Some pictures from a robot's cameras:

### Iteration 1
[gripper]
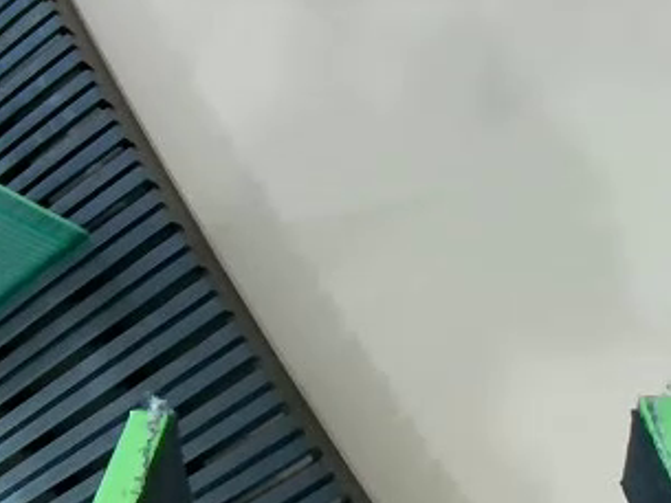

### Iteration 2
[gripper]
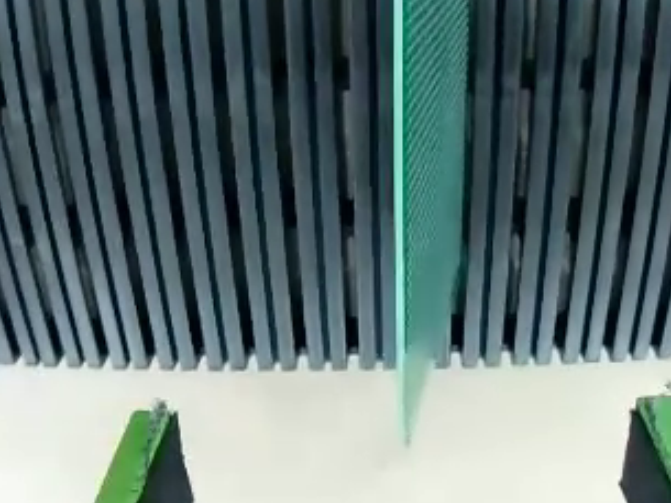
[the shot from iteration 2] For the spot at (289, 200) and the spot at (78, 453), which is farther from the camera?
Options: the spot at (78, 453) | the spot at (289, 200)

the spot at (78, 453)

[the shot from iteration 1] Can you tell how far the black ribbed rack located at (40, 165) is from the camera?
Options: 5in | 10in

10in

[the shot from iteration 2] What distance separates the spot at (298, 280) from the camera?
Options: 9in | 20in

9in

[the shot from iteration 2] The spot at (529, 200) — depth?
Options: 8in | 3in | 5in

8in

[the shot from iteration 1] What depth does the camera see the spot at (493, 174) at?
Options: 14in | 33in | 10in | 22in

10in

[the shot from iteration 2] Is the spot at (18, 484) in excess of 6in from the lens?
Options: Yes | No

Yes

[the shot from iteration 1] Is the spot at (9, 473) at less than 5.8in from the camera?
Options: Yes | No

No

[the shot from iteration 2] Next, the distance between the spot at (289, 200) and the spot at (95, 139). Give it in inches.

2in

